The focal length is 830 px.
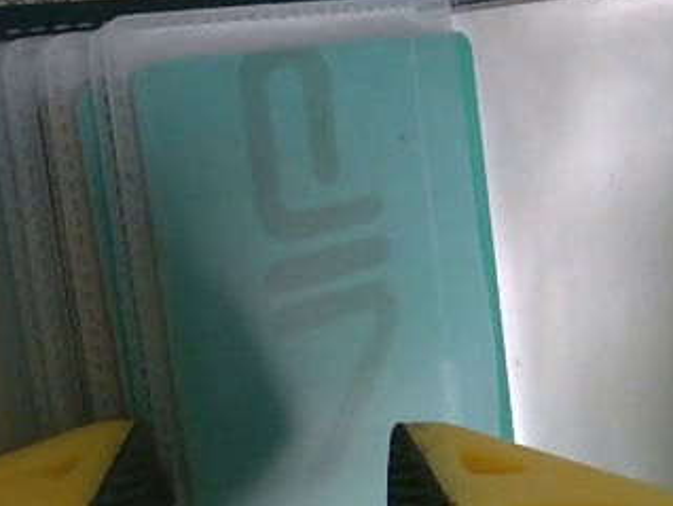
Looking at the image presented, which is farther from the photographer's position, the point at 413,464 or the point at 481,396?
the point at 481,396

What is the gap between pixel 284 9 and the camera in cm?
10.8

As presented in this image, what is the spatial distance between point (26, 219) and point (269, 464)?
0.140 ft

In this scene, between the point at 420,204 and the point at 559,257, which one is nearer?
the point at 420,204

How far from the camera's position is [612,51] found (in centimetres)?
15.9

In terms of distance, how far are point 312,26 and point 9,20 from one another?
1.50 inches

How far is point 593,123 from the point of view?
6.17 inches

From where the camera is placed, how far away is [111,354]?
94 millimetres

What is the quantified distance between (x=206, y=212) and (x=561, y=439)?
0.292 ft

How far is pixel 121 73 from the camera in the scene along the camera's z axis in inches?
3.53

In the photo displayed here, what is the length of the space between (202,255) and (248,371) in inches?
0.62

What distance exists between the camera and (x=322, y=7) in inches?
4.36

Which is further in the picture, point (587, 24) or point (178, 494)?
point (587, 24)

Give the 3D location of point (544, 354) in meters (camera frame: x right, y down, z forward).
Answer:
(0.037, 0.018, 0.154)

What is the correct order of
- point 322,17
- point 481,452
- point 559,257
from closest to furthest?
point 481,452 → point 322,17 → point 559,257

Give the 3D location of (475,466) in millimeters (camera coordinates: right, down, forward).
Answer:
(13, 20, 83)

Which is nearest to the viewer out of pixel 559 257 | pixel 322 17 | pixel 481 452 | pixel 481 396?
pixel 481 452

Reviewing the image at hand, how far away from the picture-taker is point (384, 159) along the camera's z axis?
115 mm

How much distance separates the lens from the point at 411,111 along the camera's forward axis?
0.381 ft

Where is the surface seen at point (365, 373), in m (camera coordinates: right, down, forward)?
(0.004, 0.016, 0.114)

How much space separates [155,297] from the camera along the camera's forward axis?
3.73 inches
